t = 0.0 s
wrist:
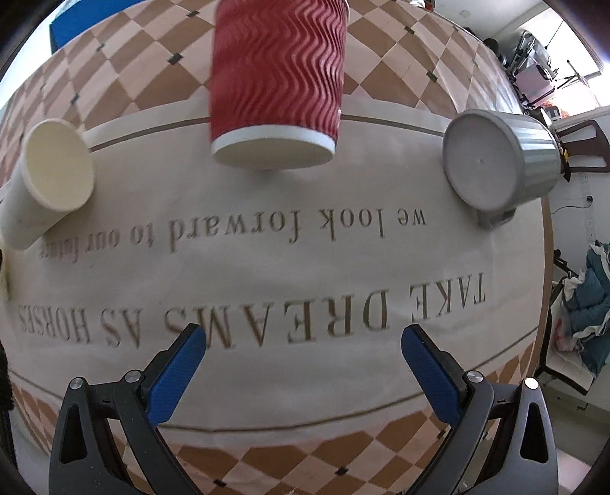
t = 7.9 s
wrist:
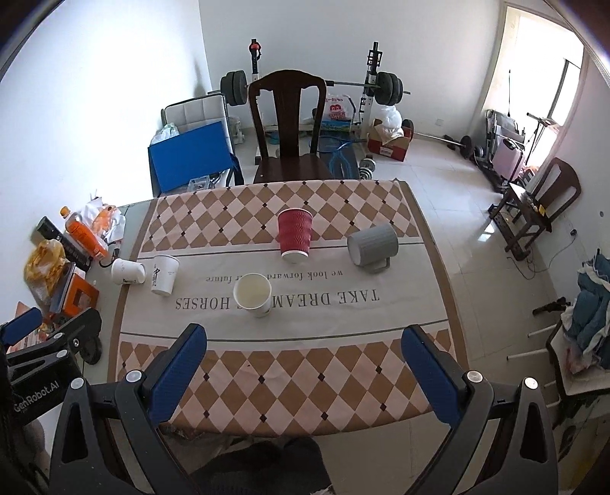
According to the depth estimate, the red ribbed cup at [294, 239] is 52.7 centimetres from the camera.
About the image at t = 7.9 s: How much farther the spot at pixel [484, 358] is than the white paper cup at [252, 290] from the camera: 58.1 centimetres.
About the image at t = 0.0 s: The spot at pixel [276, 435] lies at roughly 14.4 centimetres from the camera.
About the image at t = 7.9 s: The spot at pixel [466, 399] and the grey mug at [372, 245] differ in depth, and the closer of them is the spot at pixel [466, 399].
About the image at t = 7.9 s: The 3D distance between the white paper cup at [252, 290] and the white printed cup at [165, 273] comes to 23.7 centimetres.
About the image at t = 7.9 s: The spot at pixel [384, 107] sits 168.8 centimetres from the camera.
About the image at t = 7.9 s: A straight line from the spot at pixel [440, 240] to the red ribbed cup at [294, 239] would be 140.7 centimetres long.
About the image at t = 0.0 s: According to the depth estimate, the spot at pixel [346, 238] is 14.9 centimetres from the camera.
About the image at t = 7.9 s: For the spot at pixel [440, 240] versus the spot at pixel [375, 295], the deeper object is the spot at pixel [440, 240].
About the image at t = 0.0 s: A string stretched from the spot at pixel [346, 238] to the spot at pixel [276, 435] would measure 15.9 centimetres.
